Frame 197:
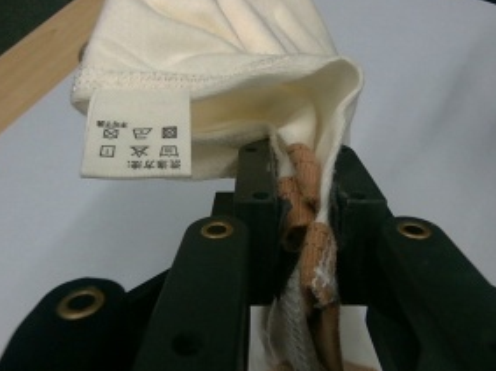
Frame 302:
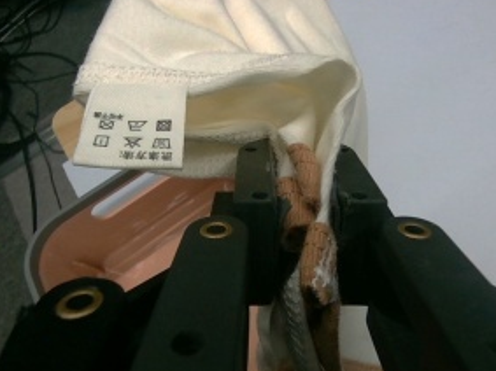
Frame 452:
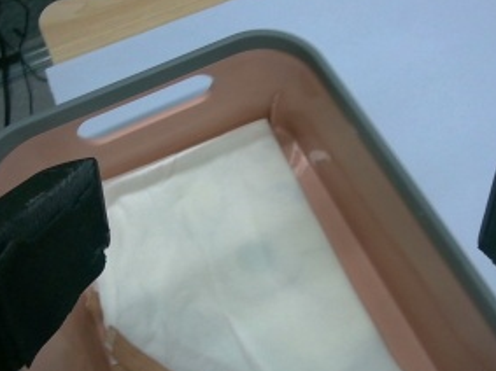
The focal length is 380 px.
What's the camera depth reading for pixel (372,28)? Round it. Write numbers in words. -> Thirty-two centimetres
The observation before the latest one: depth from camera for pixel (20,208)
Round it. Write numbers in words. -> One hundred twenty-eight centimetres
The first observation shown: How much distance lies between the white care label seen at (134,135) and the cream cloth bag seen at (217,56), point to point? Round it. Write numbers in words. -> Three centimetres
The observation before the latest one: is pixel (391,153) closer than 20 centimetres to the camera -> Nope
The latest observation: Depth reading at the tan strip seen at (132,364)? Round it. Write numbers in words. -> Twenty-three centimetres
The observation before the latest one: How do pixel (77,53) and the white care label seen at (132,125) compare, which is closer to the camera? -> The white care label seen at (132,125)
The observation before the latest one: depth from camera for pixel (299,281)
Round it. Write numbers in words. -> Eight centimetres
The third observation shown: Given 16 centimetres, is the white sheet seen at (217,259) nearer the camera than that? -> Nope
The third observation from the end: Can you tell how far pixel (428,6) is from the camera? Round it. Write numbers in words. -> Thirty-eight centimetres
